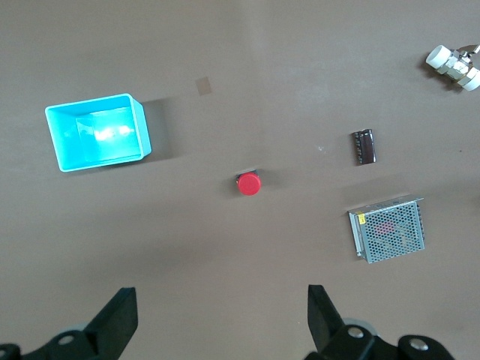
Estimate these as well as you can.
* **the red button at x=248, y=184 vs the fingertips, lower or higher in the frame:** Higher
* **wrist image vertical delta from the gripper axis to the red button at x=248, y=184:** 3.2 cm up
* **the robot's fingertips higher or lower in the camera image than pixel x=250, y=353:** Higher
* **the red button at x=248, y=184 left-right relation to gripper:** Right
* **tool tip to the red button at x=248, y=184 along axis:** 32.9 cm
